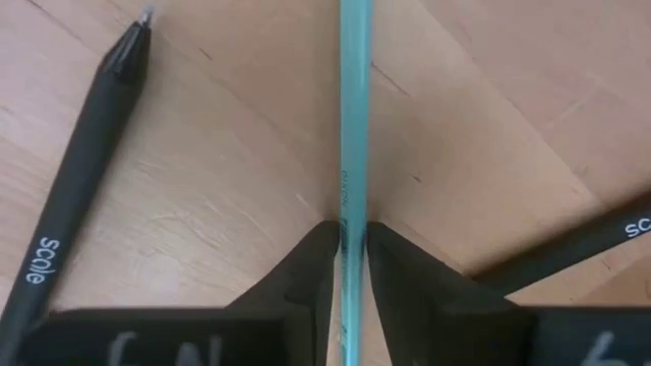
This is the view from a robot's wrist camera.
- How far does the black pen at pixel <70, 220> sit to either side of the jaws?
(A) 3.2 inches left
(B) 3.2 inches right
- (A)
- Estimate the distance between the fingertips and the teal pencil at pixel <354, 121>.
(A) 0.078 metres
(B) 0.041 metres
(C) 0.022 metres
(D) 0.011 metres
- (B)
